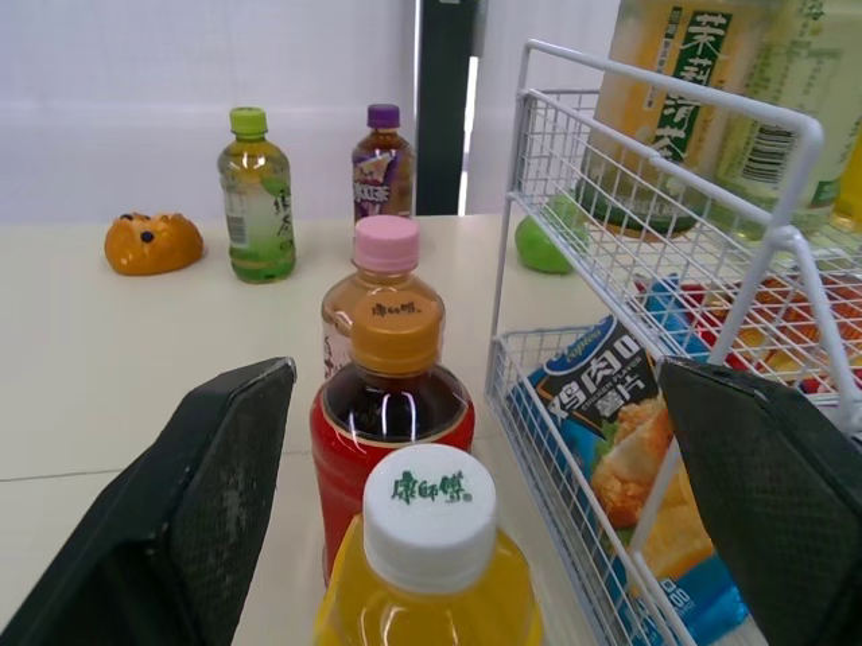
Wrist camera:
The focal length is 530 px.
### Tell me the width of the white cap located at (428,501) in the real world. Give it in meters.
0.028

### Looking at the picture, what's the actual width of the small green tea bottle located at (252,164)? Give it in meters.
0.058

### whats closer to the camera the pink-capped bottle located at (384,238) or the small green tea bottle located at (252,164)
pink-capped bottle

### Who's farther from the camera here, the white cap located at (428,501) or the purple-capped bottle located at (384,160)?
purple-capped bottle

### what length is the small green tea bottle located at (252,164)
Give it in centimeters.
15.6

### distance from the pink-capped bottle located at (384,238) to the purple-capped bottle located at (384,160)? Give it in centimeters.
29.8

